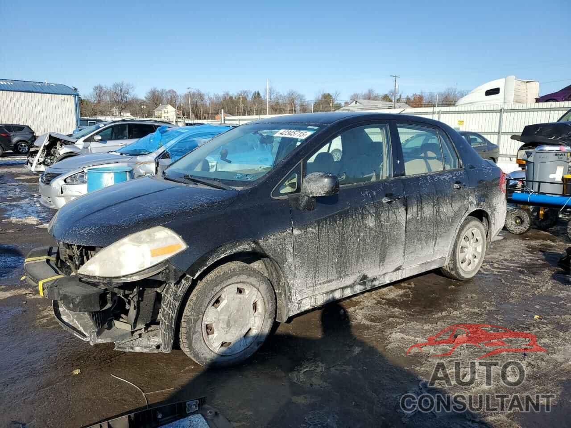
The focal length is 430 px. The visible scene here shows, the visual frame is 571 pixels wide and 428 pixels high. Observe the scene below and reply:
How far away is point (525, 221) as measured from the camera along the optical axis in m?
7.27

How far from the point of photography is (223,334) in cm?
301

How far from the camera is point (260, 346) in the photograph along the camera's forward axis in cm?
321

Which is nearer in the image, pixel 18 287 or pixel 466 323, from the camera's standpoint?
pixel 466 323

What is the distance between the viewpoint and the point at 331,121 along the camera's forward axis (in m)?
3.72

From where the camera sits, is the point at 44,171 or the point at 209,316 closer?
the point at 209,316

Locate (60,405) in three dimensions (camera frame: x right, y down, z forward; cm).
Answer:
(-143, 121, 271)

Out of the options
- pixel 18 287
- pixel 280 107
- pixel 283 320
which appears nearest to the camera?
pixel 283 320

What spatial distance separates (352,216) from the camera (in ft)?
11.6

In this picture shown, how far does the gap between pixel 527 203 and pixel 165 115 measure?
6079 centimetres

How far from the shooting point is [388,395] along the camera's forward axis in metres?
2.85

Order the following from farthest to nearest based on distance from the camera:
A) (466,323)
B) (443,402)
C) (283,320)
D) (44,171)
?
1. (44,171)
2. (466,323)
3. (283,320)
4. (443,402)

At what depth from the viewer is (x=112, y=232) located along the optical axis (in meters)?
2.72

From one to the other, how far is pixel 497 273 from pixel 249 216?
3853 millimetres

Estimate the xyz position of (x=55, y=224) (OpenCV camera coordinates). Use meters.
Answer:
(-1.72, 0.08, 3.18)

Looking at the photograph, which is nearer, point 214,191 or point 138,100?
point 214,191

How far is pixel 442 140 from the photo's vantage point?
4641 millimetres

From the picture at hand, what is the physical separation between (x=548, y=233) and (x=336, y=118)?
582 centimetres

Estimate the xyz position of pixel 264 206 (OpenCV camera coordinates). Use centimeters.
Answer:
(-15, -6, 312)

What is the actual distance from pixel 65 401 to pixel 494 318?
366cm

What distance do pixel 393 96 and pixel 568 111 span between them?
49.6 m

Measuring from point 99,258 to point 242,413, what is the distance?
1.30 meters

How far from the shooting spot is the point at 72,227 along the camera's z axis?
9.62 ft
